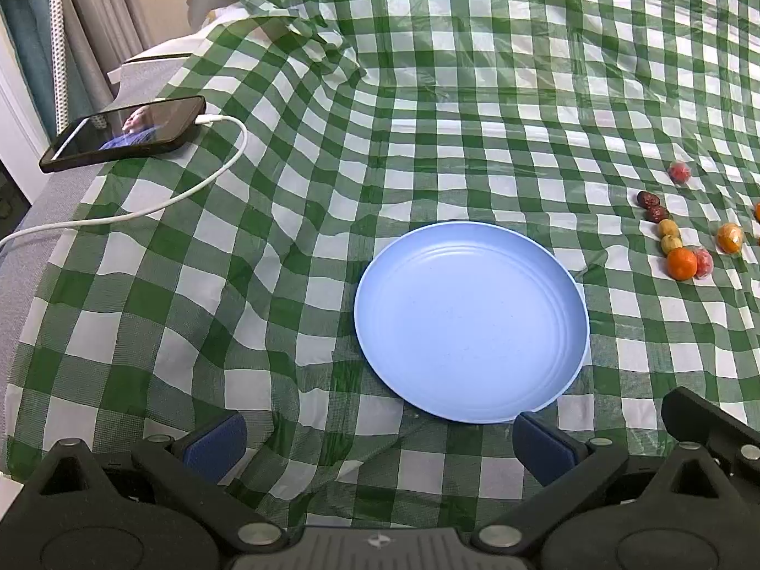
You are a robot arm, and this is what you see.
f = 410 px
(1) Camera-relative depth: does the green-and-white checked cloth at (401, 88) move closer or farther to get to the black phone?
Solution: Closer
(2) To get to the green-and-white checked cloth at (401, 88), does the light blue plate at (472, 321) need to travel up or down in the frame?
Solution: Up
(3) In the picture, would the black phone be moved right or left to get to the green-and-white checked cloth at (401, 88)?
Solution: Right
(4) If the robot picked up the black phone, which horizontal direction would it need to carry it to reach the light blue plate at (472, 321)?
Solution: Right
